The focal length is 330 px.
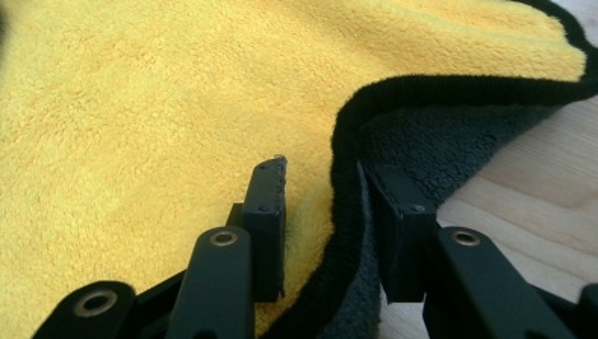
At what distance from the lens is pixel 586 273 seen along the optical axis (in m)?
0.106

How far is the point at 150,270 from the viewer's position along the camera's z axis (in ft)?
0.284

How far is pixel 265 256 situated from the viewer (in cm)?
7.2

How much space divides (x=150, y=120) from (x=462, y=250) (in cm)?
10.4

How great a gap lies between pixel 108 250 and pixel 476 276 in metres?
0.089

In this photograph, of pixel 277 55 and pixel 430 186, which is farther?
pixel 277 55

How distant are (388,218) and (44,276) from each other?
0.089m

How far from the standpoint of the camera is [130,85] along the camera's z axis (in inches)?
5.05

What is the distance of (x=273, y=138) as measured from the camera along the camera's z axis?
10.8 centimetres

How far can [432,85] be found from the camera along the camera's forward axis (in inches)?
4.21

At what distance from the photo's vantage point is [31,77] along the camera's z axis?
0.438ft

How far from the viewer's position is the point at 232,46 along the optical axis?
141mm

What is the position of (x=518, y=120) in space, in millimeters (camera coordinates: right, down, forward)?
(74, -17, 111)

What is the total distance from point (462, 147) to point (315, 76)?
58mm

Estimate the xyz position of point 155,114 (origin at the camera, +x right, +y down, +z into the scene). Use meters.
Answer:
(-0.052, -0.020, 0.117)

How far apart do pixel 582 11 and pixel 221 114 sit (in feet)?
0.614

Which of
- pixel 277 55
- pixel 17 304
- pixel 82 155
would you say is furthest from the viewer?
pixel 277 55

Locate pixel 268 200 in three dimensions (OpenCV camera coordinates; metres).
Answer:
(-0.007, 0.007, 0.076)

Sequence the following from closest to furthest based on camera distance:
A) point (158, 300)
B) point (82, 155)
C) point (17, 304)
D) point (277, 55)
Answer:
point (158, 300), point (17, 304), point (82, 155), point (277, 55)

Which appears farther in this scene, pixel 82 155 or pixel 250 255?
pixel 82 155

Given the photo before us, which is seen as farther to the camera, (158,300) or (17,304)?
(17,304)

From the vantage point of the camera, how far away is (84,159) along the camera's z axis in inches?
4.13

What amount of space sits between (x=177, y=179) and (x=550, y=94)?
0.399 ft
